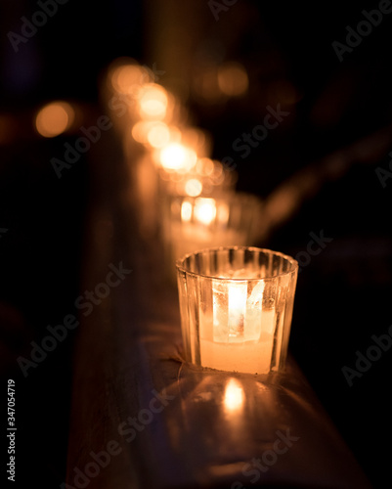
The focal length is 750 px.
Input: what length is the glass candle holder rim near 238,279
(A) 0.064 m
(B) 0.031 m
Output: A
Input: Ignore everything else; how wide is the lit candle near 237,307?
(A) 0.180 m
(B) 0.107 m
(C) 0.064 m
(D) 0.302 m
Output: C
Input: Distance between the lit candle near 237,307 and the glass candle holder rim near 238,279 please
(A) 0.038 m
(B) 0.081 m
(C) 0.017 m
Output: C
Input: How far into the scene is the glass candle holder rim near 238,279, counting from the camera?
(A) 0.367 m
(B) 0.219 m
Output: A
